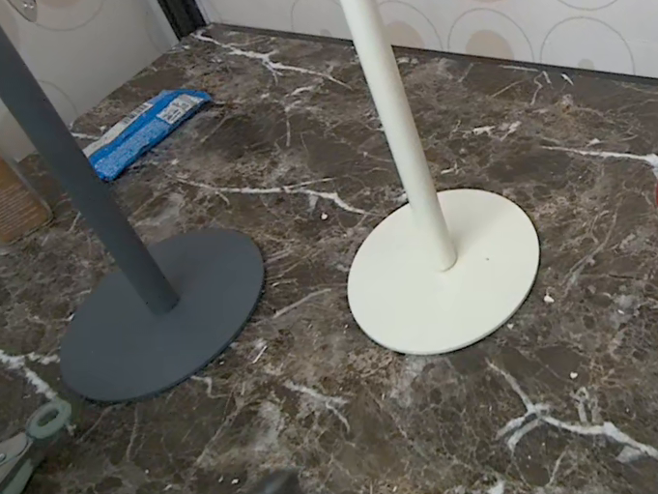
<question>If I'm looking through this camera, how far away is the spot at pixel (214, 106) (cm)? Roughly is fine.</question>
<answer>73 cm or so.</answer>
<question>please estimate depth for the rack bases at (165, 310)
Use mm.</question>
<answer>540 mm, roughly.</answer>
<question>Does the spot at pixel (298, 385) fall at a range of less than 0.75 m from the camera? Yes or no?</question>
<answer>Yes</answer>
